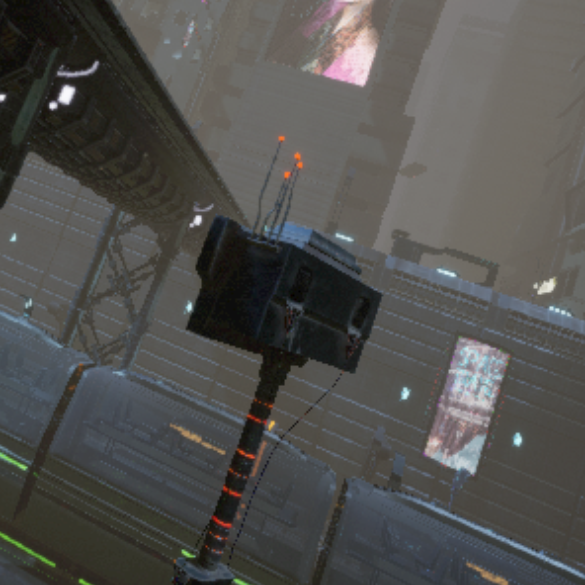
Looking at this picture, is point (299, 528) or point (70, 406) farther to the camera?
point (299, 528)

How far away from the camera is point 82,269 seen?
37423mm

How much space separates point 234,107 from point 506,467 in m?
32.3

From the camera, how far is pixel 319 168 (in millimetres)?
48322

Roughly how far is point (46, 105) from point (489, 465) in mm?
30529

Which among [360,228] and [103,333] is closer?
[103,333]

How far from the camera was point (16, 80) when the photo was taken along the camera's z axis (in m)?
9.32

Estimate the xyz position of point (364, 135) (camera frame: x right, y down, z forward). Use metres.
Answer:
(5.62, -12.82, 51.42)

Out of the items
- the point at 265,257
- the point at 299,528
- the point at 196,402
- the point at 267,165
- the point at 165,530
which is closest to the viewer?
the point at 265,257

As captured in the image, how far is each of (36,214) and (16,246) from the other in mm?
2365

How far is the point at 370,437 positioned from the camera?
3610cm

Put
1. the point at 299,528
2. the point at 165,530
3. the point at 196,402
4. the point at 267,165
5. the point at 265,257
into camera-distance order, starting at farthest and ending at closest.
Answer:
1. the point at 267,165
2. the point at 299,528
3. the point at 196,402
4. the point at 165,530
5. the point at 265,257

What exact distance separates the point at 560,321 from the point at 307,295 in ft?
103

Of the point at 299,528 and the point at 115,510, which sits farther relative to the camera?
the point at 299,528

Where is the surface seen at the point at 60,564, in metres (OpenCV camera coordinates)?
(-7.15, 8.08, 20.02)

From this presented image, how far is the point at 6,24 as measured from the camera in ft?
27.4

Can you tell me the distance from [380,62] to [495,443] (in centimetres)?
2794

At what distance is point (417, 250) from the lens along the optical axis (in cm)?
3936

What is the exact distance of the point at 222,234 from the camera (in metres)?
8.16

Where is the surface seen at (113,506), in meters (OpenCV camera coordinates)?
(-5.26, 6.03, 18.99)

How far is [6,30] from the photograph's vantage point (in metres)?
8.42

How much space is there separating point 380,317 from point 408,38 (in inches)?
1073

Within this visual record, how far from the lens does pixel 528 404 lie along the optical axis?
36014 millimetres
